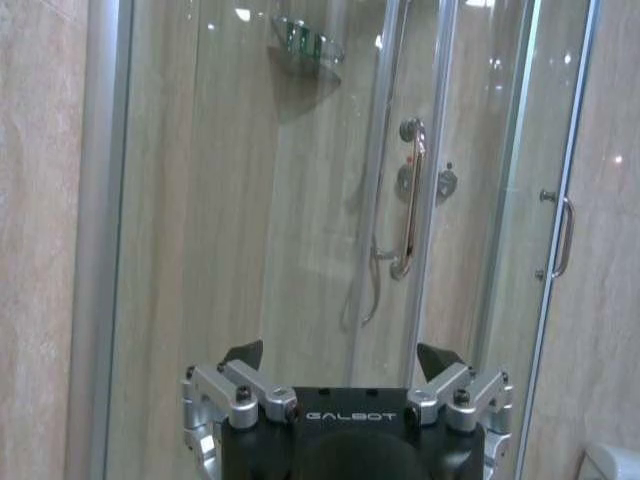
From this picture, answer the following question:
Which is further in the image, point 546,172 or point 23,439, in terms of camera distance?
point 546,172

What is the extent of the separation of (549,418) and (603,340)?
27.1 cm

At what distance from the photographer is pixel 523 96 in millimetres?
1119

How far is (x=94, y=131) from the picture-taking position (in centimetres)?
43.0

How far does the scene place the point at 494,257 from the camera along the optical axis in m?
1.14

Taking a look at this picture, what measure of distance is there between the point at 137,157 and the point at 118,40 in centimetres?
11.9

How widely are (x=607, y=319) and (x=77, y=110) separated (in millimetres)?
1497

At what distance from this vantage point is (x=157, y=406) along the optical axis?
20.24 inches

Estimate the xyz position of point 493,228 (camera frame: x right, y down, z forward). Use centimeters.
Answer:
(58.6, -3.1, 114.4)

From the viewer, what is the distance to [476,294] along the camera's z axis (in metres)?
1.16

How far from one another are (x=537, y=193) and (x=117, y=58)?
0.85m

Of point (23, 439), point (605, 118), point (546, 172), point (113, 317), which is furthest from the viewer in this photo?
point (605, 118)

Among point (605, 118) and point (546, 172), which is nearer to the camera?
point (546, 172)

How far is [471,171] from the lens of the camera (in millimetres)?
1154

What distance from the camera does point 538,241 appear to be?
785mm

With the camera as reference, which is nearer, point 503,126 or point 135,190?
point 135,190

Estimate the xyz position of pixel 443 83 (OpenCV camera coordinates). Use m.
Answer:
(0.158, -0.158, 0.440)

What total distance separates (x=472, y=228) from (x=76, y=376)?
1.13 meters

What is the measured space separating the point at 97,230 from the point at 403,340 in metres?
0.45

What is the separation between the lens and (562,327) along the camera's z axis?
113.5 centimetres

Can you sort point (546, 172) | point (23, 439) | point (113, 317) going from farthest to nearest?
point (546, 172) → point (113, 317) → point (23, 439)

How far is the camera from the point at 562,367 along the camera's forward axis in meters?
1.14

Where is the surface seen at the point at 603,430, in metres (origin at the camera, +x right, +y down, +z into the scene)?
(0.959, 0.496, 1.131)
